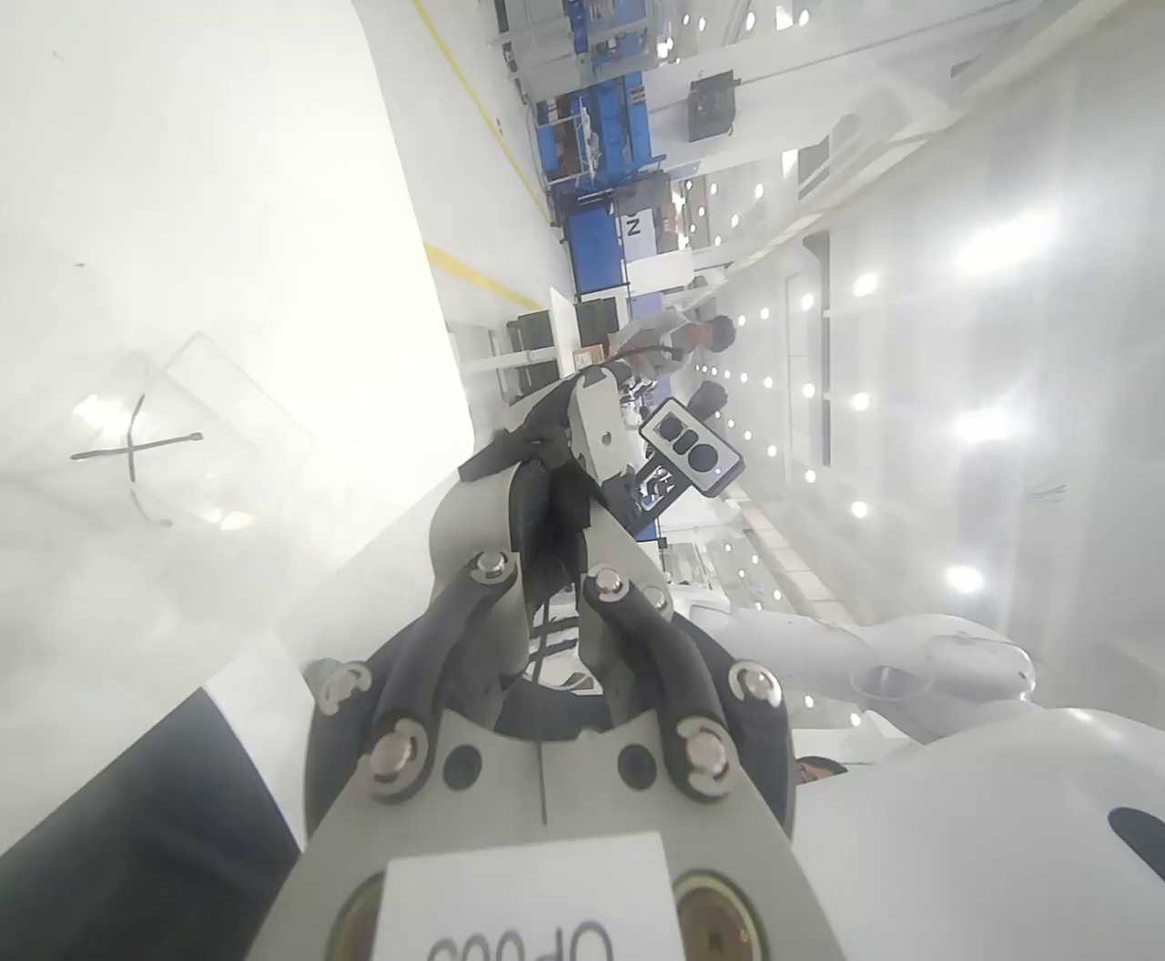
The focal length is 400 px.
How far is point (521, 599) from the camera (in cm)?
10.0
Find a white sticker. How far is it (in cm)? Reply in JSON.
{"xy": [596, 899], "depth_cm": 4.8}
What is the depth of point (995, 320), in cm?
375.6
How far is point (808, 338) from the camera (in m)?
5.689
